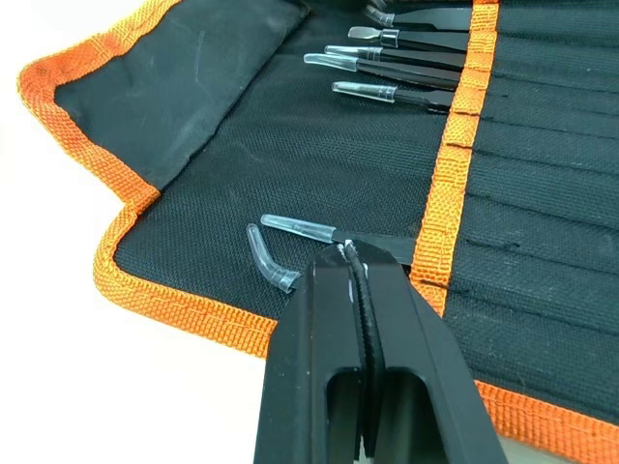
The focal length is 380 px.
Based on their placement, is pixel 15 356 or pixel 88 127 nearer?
pixel 15 356

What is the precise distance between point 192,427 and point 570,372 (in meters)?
0.089

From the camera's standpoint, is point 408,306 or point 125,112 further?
point 125,112

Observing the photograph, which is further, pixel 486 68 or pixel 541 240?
pixel 486 68

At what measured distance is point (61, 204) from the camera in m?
0.144

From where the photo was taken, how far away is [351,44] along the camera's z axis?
17.1 cm

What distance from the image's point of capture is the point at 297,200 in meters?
0.123

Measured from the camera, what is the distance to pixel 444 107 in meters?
0.136

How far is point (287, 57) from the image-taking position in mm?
172

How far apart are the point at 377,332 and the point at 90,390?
0.084 meters

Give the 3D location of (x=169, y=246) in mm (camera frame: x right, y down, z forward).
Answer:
(-42, 6, 115)

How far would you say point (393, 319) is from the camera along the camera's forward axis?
0.216 ft

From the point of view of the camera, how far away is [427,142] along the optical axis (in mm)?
129

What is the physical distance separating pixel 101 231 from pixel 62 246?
1.3 cm

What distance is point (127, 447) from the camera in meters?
0.092

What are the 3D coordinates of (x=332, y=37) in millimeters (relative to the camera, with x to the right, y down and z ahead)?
(10, -89, 178)
